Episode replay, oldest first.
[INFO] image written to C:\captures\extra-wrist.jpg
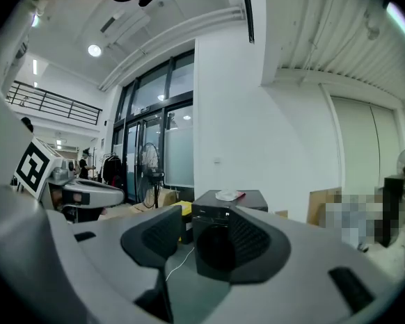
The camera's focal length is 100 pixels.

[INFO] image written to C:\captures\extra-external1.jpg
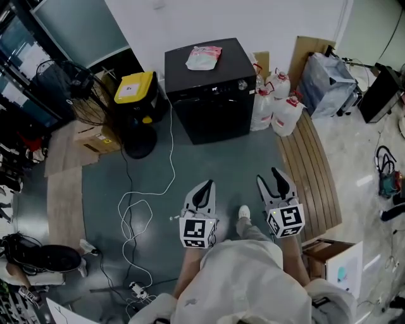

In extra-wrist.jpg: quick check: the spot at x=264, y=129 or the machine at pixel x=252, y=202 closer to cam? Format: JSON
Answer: {"answer": "machine at pixel x=252, y=202"}
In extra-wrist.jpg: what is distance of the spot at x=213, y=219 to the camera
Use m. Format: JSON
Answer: {"answer_m": 0.75}
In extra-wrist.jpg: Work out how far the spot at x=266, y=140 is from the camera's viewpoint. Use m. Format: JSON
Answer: {"answer_m": 1.29}
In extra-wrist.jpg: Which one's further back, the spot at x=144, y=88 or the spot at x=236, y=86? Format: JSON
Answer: {"answer": "spot at x=144, y=88"}
